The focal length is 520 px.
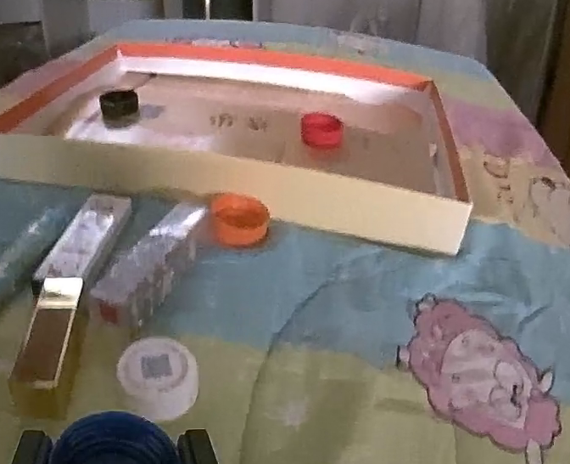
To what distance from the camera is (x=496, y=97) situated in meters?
0.570

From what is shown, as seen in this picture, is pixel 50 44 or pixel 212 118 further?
pixel 50 44

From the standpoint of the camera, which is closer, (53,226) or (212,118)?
(53,226)

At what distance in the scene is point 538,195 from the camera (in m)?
0.366

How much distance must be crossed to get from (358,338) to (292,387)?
41mm

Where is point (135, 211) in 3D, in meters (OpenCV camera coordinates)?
(-0.081, -0.012, 0.278)

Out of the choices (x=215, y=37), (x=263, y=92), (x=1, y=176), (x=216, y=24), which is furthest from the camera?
(x=216, y=24)

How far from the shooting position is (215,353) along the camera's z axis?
20.1 centimetres

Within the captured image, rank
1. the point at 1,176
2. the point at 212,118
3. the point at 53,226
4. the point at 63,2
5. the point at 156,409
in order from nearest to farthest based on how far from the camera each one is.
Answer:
the point at 156,409 → the point at 53,226 → the point at 1,176 → the point at 212,118 → the point at 63,2

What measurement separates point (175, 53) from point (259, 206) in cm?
26.7

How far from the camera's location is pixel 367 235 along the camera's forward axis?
27.9 cm

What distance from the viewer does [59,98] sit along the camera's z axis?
385mm

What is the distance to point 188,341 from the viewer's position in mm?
204

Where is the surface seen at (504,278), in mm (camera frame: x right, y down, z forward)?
(122, 20, 269)

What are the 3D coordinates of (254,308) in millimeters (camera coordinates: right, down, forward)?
(-13, 33, 225)

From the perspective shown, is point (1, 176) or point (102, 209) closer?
point (102, 209)

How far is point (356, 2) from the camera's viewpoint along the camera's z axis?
2.076m

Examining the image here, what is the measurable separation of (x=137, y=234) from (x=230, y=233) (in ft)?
0.158

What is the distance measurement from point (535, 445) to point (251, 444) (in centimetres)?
11.7

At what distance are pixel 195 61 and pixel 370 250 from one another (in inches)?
11.54

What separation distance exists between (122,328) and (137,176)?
0.110m

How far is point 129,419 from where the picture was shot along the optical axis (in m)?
0.108

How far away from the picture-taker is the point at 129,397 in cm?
16.8
